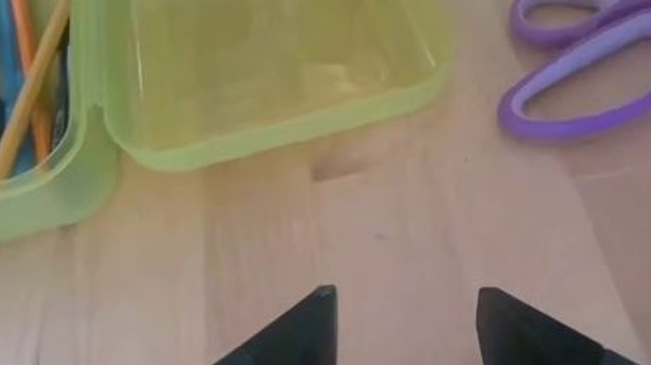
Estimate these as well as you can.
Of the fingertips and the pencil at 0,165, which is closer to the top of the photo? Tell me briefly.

The pencil at 0,165 is closer to the top edge than the fingertips.

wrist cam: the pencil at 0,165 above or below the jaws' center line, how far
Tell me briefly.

Approximately 15 mm up.

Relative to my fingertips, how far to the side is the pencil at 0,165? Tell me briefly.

Maybe 167 mm to the left.

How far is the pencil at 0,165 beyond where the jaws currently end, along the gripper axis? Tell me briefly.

98 mm.

